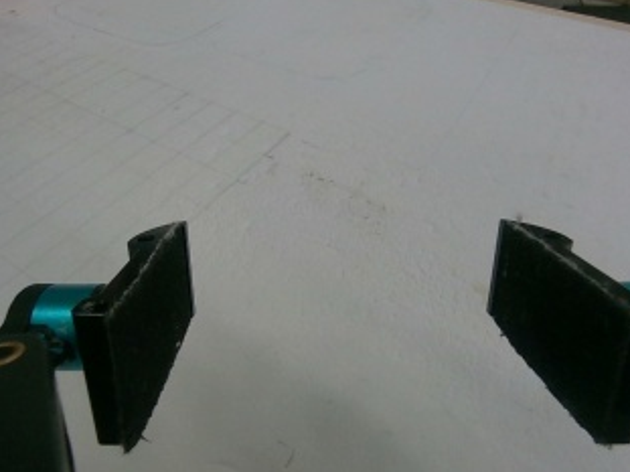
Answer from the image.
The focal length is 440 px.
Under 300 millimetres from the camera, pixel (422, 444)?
Yes

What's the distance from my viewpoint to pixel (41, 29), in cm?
Its depth is about 33 centimetres.

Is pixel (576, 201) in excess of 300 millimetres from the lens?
No

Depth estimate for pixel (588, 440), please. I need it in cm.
14 centimetres, roughly.

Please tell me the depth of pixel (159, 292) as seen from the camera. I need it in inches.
Somewhere near 3 inches.

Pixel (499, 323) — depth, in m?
About 0.10 metres.

